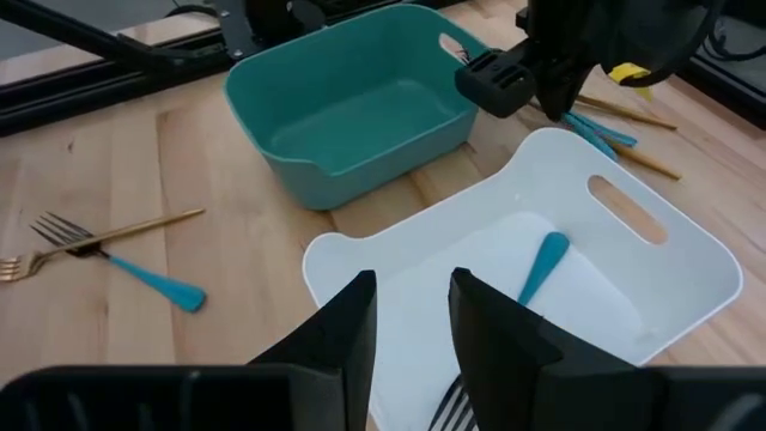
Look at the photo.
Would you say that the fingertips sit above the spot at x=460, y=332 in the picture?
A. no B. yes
B.
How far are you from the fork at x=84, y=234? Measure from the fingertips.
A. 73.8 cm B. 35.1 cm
B.
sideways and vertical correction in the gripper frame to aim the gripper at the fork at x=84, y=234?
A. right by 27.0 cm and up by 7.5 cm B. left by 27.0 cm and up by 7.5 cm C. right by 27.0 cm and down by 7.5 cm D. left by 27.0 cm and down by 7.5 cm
D.
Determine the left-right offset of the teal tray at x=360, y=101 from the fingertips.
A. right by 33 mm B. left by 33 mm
B.
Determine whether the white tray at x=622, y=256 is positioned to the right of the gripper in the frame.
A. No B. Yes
B.
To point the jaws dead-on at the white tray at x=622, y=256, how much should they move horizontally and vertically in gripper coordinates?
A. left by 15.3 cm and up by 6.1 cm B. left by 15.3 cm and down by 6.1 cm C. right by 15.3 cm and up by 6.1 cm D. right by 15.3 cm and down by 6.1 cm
D.
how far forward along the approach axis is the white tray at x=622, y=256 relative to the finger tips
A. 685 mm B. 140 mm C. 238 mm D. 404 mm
B.
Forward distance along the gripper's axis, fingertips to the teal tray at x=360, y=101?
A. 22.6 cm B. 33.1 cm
B.
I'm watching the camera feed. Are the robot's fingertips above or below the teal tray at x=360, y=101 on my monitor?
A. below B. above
A.
